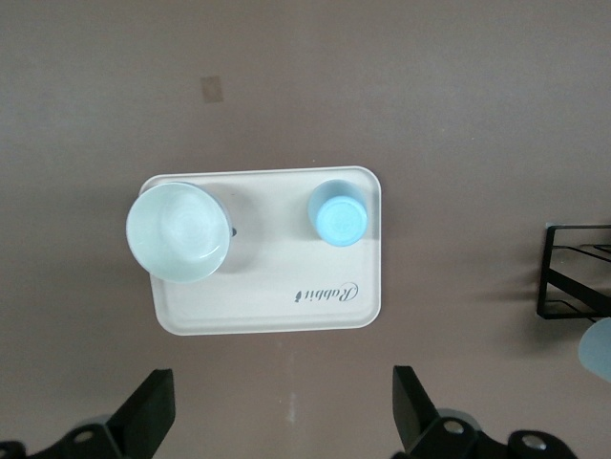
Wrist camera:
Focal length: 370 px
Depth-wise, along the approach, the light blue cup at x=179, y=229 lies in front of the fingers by 0.309 m.
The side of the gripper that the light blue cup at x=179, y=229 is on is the left.
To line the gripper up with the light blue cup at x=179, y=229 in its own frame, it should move 0.155 m left and 0.040 m up.
